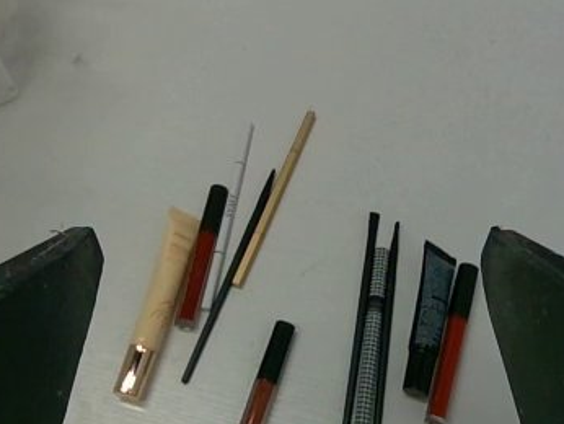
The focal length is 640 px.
### If the tan tube at <158, 302> and the tan pencil at <274, 198> were accidentally swapped, on which side of the tan tube at <158, 302> would the tan pencil at <274, 198> then be, left or right?
Left

### Which way should the tan tube at <158, 302> slide to get farther from the centre of the photo, left or right?
Left

